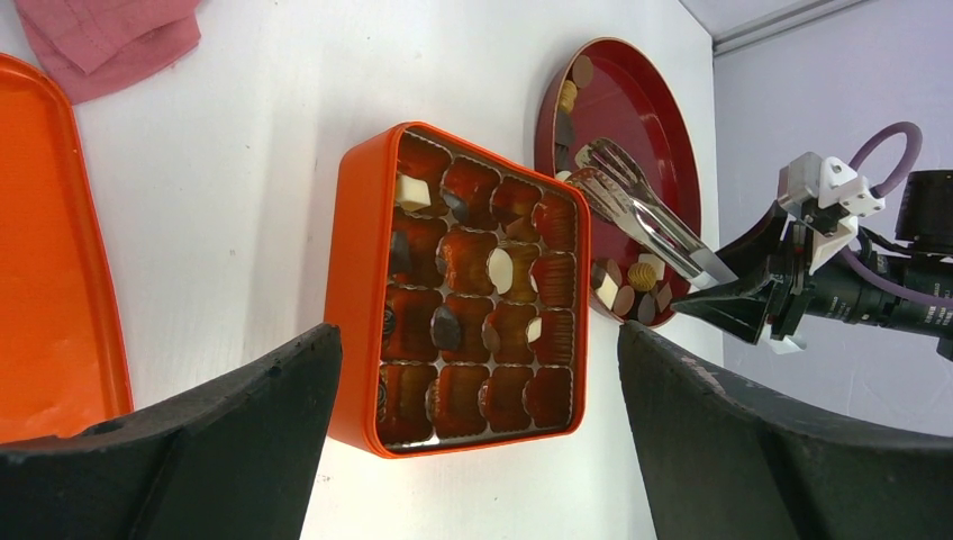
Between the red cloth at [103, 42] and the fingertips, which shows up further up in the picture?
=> the red cloth at [103, 42]
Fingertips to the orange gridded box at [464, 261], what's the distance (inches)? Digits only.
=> 7.3
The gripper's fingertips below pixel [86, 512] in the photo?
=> no
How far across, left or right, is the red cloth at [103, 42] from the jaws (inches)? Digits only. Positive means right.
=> -6.5
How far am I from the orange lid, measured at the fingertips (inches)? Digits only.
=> 7.2
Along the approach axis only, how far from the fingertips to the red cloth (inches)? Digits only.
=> 5.2
